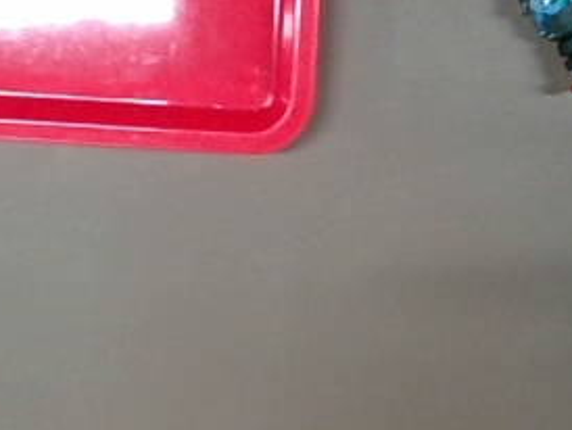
**Check whether the camera can see a red tray.**
yes

**Distance of the surface at (518,335) from the lens, in centimetres?**
54.9 centimetres

